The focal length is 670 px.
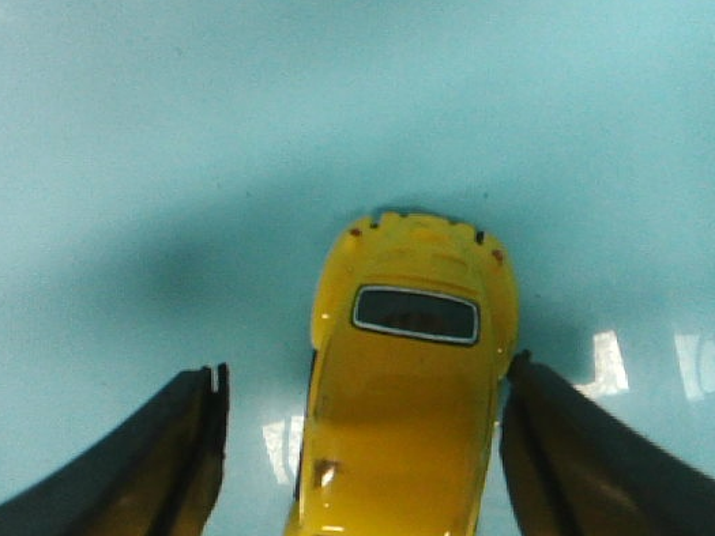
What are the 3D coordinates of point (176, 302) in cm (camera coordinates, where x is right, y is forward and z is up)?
(-4.7, 17.2, -0.9)

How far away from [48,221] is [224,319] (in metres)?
0.052

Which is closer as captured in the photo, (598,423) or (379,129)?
(598,423)

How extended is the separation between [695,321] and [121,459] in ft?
0.449

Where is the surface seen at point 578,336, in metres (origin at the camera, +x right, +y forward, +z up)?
(0.055, 0.166, -0.017)

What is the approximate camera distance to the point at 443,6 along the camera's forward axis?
0.161 meters

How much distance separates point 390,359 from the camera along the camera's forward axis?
0.130m

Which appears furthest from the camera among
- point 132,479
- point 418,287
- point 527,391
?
point 418,287

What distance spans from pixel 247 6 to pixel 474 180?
0.071m

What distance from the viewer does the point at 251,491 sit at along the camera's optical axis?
0.176 m

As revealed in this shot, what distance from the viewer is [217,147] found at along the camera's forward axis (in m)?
0.168

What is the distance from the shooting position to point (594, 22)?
159 millimetres

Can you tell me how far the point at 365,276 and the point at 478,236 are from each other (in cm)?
3.3

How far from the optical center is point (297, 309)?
0.170 metres

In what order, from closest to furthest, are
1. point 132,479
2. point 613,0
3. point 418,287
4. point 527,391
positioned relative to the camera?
point 132,479, point 527,391, point 418,287, point 613,0

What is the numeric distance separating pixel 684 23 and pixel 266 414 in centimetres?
13.9

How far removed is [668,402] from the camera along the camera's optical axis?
0.545 ft

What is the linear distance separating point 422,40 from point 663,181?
67mm

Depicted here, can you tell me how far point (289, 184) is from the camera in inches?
6.62

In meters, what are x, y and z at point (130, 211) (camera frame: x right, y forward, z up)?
(-0.058, 0.171, 0.014)

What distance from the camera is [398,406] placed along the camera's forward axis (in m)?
0.129

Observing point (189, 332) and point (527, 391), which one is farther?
point (189, 332)
